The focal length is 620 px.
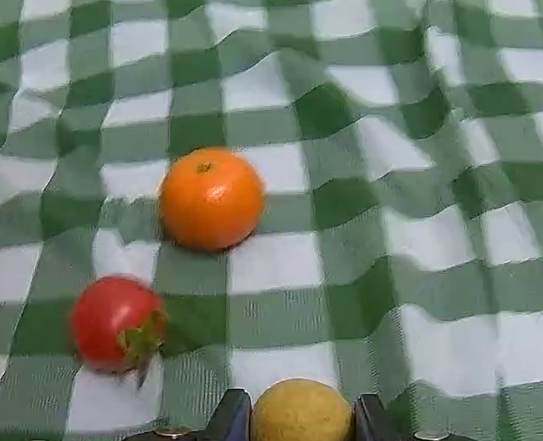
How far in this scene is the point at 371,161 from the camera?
0.831ft

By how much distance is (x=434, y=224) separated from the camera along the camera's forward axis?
222mm

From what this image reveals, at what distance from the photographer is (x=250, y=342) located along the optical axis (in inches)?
7.56

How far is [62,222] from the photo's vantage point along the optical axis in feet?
0.799

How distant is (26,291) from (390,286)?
0.132 meters

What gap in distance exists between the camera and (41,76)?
1.099 feet

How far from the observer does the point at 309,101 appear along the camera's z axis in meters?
0.289

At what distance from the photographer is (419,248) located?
211 millimetres

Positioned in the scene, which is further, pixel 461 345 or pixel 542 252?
pixel 542 252

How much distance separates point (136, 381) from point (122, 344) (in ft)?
0.041

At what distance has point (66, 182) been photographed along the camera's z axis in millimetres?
262

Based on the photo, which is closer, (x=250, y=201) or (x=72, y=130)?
(x=250, y=201)

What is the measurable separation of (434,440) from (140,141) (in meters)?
0.219

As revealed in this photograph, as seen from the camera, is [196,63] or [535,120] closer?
[535,120]

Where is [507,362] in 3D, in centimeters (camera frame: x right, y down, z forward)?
(7.0, 4.2, 17.1)

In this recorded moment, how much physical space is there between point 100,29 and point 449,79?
202 mm

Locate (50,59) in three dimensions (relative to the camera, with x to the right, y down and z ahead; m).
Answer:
(-0.130, -0.096, 0.340)
